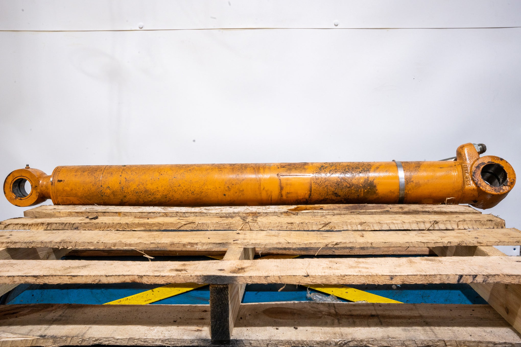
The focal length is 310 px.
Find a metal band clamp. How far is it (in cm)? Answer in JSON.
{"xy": [400, 182], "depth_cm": 75.8}
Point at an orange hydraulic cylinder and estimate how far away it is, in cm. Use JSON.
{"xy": [270, 183], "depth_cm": 77.5}
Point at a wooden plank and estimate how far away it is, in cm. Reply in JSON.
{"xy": [233, 210], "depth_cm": 73.9}
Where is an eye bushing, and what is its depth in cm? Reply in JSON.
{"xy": [20, 188], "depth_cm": 82.7}
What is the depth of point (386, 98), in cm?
101.2
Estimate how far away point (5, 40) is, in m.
1.032
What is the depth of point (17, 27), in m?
1.023
